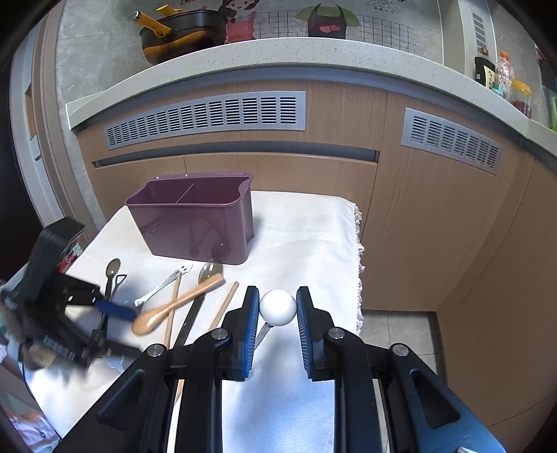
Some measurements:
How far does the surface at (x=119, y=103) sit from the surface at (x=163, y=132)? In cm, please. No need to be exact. 19 cm
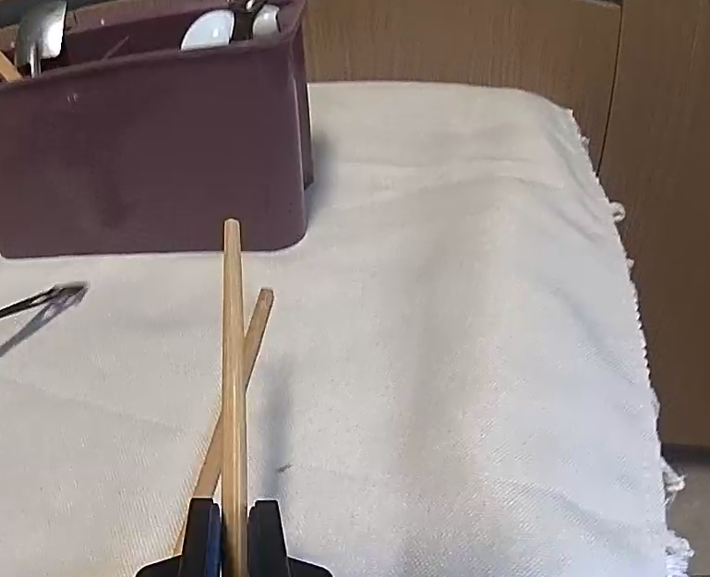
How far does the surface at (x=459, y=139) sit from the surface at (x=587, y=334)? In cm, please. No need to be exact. 17 cm
